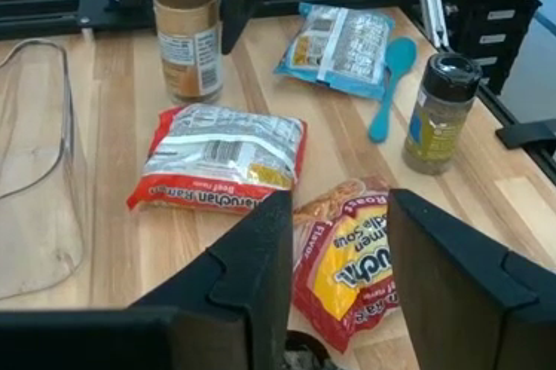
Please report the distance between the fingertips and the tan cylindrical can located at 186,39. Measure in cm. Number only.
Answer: 36.1
